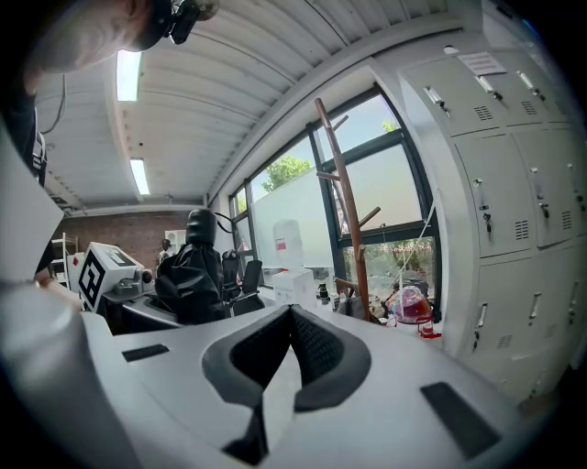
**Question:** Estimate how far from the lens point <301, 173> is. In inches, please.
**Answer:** 68 in

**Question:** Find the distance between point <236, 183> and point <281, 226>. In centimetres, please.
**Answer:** 211 cm

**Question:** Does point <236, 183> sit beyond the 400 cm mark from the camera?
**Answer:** no

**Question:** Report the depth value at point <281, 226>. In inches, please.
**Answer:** 48 in

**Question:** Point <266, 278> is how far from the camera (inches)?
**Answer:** 99 in

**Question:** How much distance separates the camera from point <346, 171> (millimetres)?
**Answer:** 439 mm

